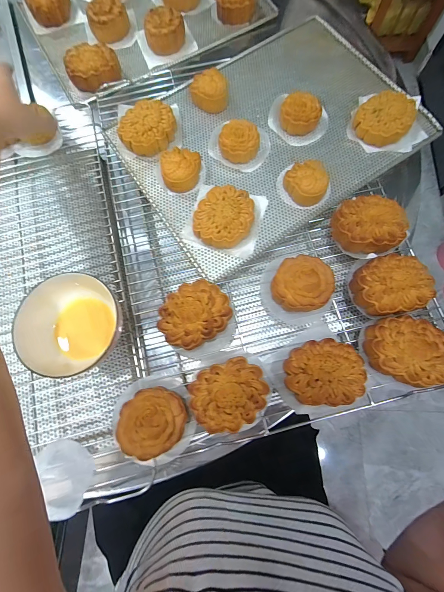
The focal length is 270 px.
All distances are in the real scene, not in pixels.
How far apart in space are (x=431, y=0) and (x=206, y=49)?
1.665 meters

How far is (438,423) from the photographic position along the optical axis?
3.073ft

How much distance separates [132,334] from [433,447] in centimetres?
111.4

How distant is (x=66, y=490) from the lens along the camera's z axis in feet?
0.990

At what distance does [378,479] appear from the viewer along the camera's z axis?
36.23 inches

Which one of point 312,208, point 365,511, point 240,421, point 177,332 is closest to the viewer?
point 240,421

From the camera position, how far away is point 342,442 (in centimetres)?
95.8

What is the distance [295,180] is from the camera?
0.365 meters

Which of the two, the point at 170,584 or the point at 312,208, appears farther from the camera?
the point at 312,208

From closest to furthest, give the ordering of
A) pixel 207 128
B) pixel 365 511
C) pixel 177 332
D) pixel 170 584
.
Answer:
pixel 170 584
pixel 177 332
pixel 207 128
pixel 365 511

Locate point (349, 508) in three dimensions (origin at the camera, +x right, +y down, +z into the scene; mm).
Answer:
(425, 708, 892)

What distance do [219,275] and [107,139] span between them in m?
0.293

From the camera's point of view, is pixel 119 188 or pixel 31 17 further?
pixel 31 17

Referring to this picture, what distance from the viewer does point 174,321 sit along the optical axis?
0.315 meters

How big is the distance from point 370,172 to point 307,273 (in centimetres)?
21.9

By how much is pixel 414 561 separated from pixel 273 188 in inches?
19.56

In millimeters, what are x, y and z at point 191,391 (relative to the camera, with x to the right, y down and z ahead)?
(-34, 107, 299)

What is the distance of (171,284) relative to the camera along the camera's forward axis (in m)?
0.392

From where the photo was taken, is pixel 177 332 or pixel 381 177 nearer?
pixel 177 332

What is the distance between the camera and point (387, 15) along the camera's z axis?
1.356m

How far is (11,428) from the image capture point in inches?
6.43

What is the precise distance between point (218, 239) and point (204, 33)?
0.477 m

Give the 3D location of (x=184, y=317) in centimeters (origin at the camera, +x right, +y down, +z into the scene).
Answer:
(-4.4, 2.5, 31.4)
